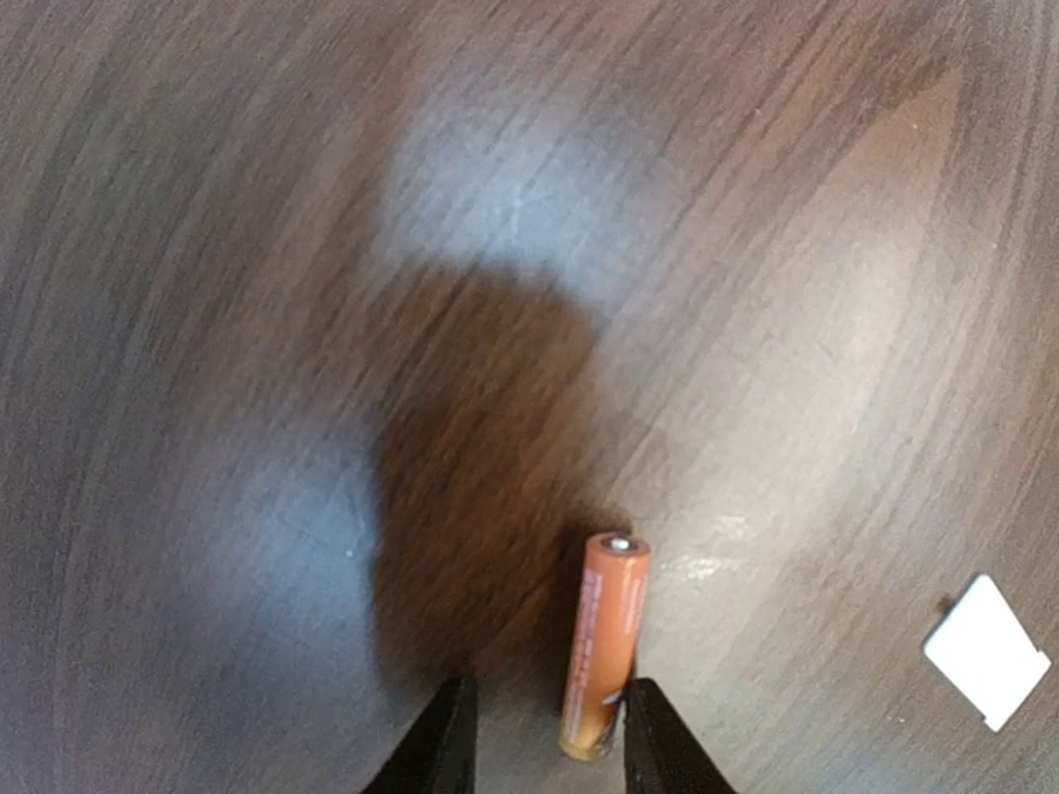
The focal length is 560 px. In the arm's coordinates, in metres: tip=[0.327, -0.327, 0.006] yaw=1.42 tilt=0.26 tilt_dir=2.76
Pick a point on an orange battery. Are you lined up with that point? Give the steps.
Orange battery: pixel (599, 647)
Where the gripper would land: (549, 702)
Gap right in the picture ≈ 0.008 m
Gap up in the picture ≈ 0.016 m
Picture right, in the arm's axes = (cos(yaw), sin(yaw)) = (cos(1.42), sin(1.42)) = (0.150, 0.989)
Picture up, in the arm's axes = (-sin(yaw), cos(yaw)) = (-0.989, 0.150)
Move = gap right × picture right + gap up × picture up = 0.008 × (0.150, 0.989) + 0.016 × (-0.989, 0.150) = (-0.015, 0.010) m
New position = tip + move = (0.327, -0.327) + (-0.015, 0.010) = (0.312, -0.317) m
Distance to move = √((-0.015)² + 0.010²) = 0.018 m
Lined up (within 0.02 m)? 0.018 < 0.02, so yes
